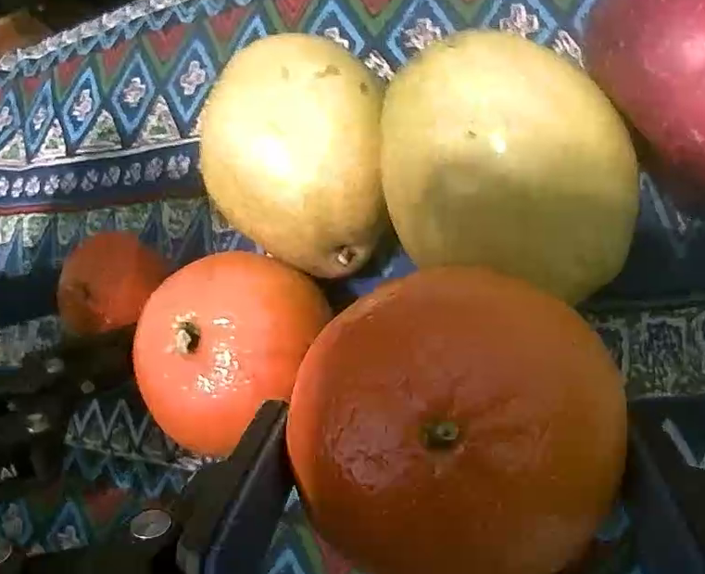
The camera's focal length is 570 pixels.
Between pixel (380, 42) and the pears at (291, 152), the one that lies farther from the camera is pixel (380, 42).
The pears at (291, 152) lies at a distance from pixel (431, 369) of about 0.08 m.
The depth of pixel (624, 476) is 0.09 m.
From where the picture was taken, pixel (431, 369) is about 0.09 m away.
